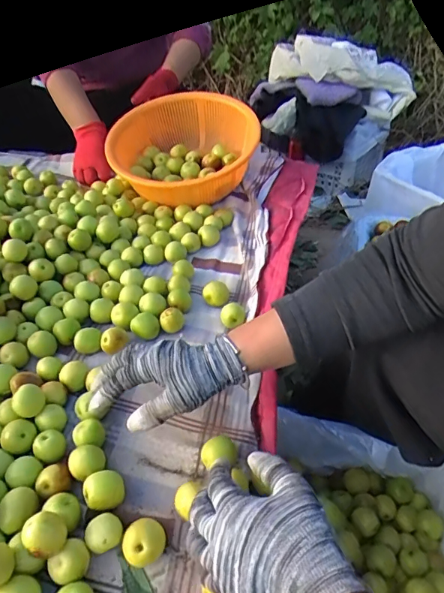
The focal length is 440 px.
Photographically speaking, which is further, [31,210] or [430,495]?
[31,210]

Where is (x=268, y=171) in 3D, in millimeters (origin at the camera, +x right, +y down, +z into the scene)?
(86, -234, 825)

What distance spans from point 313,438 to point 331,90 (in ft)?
3.868

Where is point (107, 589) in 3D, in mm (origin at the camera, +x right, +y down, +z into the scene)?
(-93, 238, 357)

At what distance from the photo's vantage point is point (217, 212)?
733mm

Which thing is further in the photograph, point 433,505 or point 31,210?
point 31,210

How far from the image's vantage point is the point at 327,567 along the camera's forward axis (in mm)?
262

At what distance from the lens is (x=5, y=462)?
0.419 metres

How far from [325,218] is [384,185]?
325mm

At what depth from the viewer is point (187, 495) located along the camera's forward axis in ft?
1.263

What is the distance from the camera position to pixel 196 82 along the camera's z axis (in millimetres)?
2225

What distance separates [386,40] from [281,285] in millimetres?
1789

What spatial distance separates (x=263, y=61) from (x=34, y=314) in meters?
1.788

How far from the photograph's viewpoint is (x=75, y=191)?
0.809m

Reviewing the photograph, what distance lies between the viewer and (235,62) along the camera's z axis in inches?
78.76

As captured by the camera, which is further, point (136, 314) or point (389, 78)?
point (389, 78)

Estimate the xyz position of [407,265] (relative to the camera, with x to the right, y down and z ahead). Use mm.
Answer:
(161, -27, 382)

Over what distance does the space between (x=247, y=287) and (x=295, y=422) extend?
7.87 inches

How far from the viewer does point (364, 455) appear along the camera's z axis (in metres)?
0.586

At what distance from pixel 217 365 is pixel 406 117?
1.697 m

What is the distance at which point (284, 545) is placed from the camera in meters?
0.277

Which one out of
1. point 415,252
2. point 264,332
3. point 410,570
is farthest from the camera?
point 410,570

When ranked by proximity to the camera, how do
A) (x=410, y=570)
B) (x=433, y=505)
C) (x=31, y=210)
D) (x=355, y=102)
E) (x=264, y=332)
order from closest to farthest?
(x=264, y=332) < (x=410, y=570) < (x=433, y=505) < (x=31, y=210) < (x=355, y=102)
